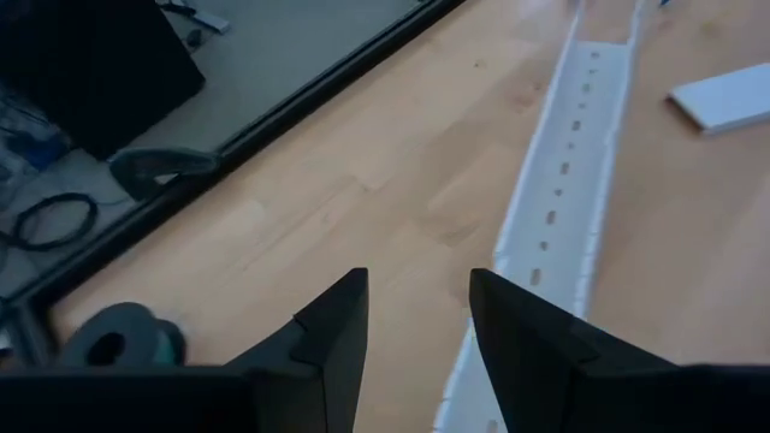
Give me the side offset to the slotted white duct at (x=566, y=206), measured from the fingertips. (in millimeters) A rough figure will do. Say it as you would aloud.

right: one hundred nineteen millimetres

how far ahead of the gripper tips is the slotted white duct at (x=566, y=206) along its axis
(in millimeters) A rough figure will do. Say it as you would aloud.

one hundred seventy-two millimetres

